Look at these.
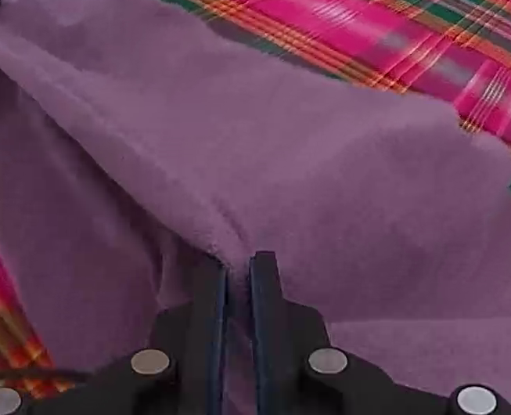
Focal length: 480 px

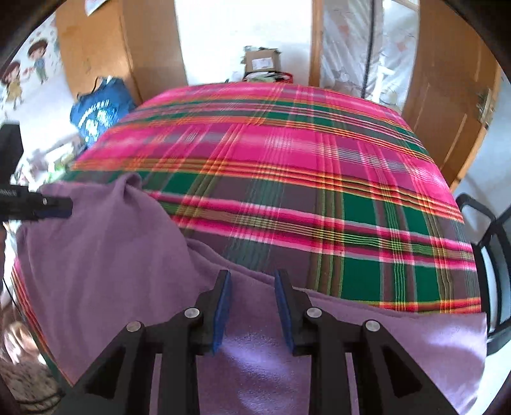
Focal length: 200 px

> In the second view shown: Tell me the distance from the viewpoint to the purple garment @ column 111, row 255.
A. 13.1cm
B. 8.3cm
A. 13.1cm
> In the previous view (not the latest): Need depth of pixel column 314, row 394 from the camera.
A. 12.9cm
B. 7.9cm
B. 7.9cm
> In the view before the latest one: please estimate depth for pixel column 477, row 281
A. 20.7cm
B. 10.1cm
A. 20.7cm
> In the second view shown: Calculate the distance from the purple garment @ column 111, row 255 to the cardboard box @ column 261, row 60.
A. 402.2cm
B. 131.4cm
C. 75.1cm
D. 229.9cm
B. 131.4cm
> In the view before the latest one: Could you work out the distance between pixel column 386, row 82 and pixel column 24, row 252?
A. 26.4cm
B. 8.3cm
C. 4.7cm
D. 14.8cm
A. 26.4cm
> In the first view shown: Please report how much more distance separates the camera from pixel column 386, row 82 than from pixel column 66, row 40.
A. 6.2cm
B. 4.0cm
A. 6.2cm
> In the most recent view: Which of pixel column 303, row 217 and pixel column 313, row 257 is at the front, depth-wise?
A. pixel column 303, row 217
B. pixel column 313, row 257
B. pixel column 313, row 257
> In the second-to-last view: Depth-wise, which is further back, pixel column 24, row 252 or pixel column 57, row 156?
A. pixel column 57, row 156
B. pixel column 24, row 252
A. pixel column 57, row 156
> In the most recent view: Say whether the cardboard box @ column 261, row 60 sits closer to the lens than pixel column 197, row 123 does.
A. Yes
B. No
B. No
